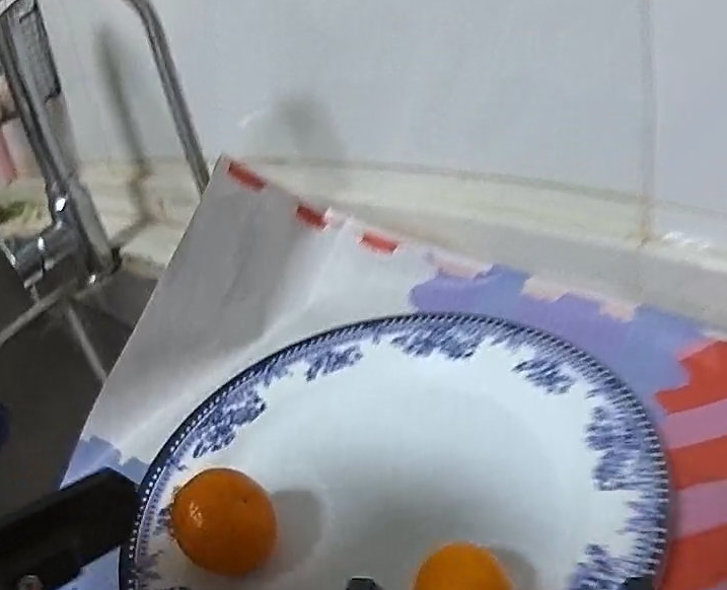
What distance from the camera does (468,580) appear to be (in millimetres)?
169

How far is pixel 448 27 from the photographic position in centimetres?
30.5

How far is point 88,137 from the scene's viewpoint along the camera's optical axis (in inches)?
27.08

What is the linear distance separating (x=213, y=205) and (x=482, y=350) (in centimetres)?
17.6

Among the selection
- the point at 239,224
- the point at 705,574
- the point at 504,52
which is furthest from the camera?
the point at 239,224

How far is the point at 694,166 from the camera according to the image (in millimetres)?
252

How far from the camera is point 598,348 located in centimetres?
27.9

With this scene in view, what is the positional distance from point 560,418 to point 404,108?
0.667 feet

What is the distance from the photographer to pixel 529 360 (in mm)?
275

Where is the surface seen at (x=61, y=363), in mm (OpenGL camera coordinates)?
(-254, -43, -477)

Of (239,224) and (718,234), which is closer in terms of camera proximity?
(718,234)

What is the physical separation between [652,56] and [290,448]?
23.6cm

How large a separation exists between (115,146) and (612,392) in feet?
1.963

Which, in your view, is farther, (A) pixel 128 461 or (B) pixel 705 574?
(A) pixel 128 461

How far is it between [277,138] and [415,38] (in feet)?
0.515

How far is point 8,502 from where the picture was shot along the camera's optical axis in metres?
0.358

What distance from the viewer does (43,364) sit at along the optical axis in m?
0.489

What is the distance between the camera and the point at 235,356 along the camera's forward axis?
37.7 cm

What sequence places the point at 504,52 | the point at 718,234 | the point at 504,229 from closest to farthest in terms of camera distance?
the point at 718,234
the point at 504,52
the point at 504,229

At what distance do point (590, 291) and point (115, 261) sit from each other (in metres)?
0.458

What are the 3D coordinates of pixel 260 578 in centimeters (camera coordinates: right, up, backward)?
(-4.3, -10.5, -21.9)

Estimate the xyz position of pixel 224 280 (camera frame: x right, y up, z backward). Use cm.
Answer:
(-8.3, 1.1, -36.6)

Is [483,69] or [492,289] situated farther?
[492,289]
